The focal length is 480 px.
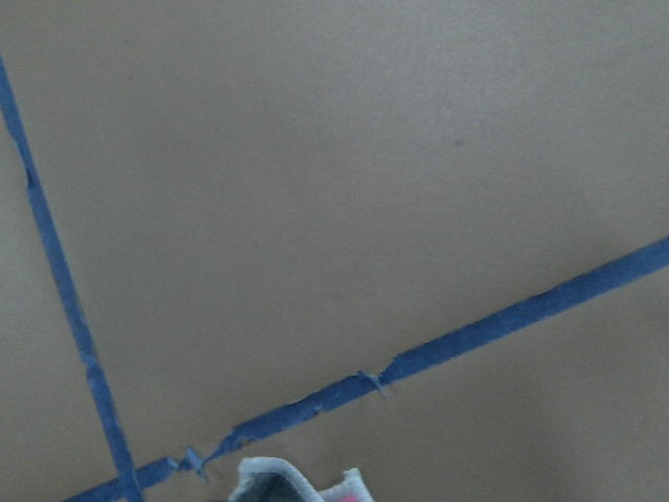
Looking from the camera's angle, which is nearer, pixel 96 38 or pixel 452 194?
pixel 452 194

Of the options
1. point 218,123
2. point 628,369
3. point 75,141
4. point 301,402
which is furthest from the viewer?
point 75,141

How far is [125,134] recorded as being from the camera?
10.00 inches

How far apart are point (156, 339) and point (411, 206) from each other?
13.9 cm

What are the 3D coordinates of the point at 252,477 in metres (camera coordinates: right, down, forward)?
(-0.037, 0.102, 0.216)

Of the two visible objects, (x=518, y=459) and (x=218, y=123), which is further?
(x=218, y=123)

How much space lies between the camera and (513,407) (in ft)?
0.638

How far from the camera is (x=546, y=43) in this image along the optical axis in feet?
0.676

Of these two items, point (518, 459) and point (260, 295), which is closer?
point (518, 459)

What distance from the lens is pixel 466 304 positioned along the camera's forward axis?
7.99 inches

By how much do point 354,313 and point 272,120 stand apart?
0.101 metres

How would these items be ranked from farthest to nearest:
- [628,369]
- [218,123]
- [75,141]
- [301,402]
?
[75,141] → [218,123] → [301,402] → [628,369]

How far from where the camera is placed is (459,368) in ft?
0.660

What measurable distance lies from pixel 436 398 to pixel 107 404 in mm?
161

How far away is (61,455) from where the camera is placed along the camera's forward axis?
0.244 metres

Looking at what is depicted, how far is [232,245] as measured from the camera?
0.233m

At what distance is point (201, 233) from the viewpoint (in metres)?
0.238

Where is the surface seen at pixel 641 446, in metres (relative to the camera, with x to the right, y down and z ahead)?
(0.116, 0.075, 0.182)

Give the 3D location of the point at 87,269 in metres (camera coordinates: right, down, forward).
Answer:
(-0.129, 0.010, 0.251)

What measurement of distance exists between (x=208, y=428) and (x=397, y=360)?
95mm

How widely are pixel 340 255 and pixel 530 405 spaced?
100 mm

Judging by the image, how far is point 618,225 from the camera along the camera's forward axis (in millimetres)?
192

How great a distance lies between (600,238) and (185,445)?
0.204 m
